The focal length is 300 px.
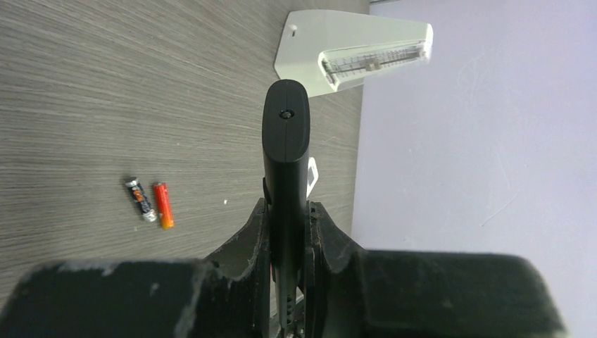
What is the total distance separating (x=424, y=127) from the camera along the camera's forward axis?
77.6 cm

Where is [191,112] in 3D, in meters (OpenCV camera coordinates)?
(-0.107, -0.057, 0.302)

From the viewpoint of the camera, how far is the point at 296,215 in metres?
0.105

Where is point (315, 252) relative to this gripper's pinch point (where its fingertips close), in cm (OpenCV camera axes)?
(0.8, 0.5, -6.4)

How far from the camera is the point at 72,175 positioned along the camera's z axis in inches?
8.33

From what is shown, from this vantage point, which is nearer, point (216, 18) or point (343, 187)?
point (216, 18)

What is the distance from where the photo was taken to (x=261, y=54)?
0.399 m

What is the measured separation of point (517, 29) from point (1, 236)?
929 mm

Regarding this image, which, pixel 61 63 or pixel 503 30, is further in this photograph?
pixel 503 30

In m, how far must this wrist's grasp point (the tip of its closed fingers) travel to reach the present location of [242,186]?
0.244

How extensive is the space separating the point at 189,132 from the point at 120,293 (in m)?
0.290

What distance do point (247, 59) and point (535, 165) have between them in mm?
672

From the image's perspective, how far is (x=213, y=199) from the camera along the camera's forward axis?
33.9 centimetres

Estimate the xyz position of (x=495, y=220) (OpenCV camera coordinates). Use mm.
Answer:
(458, 119, 698)

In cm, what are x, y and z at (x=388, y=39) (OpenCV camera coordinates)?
(11.2, -16.3, 37.9)

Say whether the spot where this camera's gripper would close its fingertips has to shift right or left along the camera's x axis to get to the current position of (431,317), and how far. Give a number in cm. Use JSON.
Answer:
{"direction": "right", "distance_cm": 1.7}

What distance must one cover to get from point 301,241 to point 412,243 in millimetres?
741

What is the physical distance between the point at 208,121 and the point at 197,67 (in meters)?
0.056

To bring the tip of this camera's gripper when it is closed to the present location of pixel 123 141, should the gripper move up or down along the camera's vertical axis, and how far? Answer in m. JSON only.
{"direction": "up", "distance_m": 0.041}

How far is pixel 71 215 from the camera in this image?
0.699ft

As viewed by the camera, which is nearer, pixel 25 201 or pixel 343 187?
pixel 25 201

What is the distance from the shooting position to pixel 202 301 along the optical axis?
0.033m

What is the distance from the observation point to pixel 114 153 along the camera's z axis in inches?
9.33

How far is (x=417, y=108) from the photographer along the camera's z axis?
2.577 ft

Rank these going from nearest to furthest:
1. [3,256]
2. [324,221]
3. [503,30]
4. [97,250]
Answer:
1. [324,221]
2. [3,256]
3. [97,250]
4. [503,30]

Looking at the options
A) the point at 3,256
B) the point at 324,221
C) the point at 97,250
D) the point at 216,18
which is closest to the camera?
the point at 324,221

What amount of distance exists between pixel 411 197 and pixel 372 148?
0.541ft
